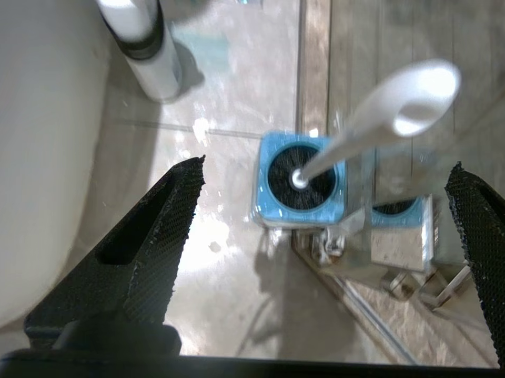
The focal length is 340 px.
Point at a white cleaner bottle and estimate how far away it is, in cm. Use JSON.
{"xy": [133, 16], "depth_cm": 34.0}
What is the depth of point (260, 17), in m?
0.595
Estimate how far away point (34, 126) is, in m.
0.348
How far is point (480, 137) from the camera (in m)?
0.625
